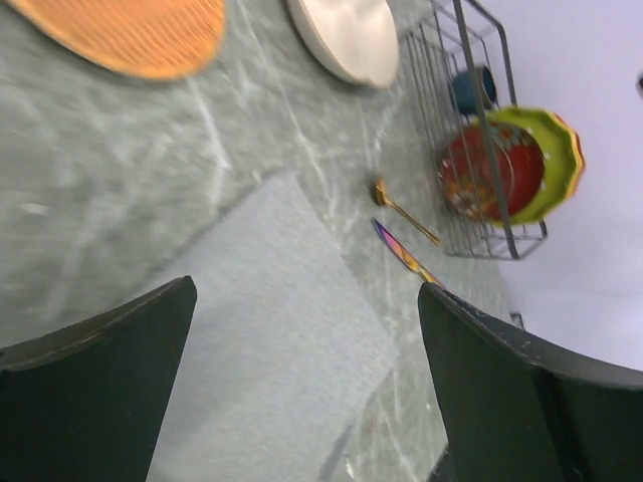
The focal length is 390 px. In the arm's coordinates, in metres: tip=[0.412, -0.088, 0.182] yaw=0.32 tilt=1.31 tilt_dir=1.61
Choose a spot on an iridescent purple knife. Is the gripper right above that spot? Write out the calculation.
Iridescent purple knife: at (405, 253)
Where the gripper would land: (130, 320)
Offset right in the picture ≈ 0.355 m
Offset up in the picture ≈ 0.127 m
Picture right, in the arm's axes = (cos(yaw), sin(yaw)) = (cos(0.32), sin(0.32)) = (0.949, 0.315)
Picture up, in the arm's axes = (-sin(yaw), cos(yaw)) = (-0.315, 0.949)
Move = offset right · picture right + offset up · picture up = 0.355 · (0.949, 0.315) + 0.127 · (-0.315, 0.949) = (0.297, 0.232) m
Target = tip + move = (0.412, -0.088) + (0.297, 0.232) = (0.709, 0.144) m
Distance to move = √(0.297² + 0.232²) = 0.377 m
Lined up (within 0.02 m)? 0.377 ≥ 0.02, so no
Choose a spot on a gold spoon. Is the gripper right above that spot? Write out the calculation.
Gold spoon: at (401, 208)
Where the gripper would land: (130, 320)
Offset right in the picture ≈ 0.348 m
Offset up in the picture ≈ 0.191 m
Picture right, in the arm's axes = (cos(yaw), sin(yaw)) = (cos(0.32), sin(0.32)) = (0.949, 0.315)
Picture up, in the arm's axes = (-sin(yaw), cos(yaw)) = (-0.315, 0.949)
Move = offset right · picture right + offset up · picture up = 0.348 · (0.949, 0.315) + 0.191 · (-0.315, 0.949) = (0.270, 0.291) m
Target = tip + move = (0.412, -0.088) + (0.270, 0.291) = (0.682, 0.203) m
Distance to move = √(0.270² + 0.291²) = 0.397 m
Lined up (within 0.02 m)? 0.397 ≥ 0.02, so no
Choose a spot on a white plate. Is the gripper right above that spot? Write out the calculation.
White plate: at (347, 34)
Where the gripper would land: (130, 320)
Offset right in the picture ≈ 0.188 m
Offset up in the picture ≈ 0.361 m
Picture right, in the arm's axes = (cos(yaw), sin(yaw)) = (cos(0.32), sin(0.32)) = (0.949, 0.315)
Picture up, in the arm's axes = (-sin(yaw), cos(yaw)) = (-0.315, 0.949)
Move = offset right · picture right + offset up · picture up = 0.188 · (0.949, 0.315) + 0.361 · (-0.315, 0.949) = (0.065, 0.402) m
Target = tip + move = (0.412, -0.088) + (0.065, 0.402) = (0.477, 0.314) m
Distance to move = √(0.065² + 0.402²) = 0.407 m
Lined up (within 0.02 m)? 0.407 ≥ 0.02, so no
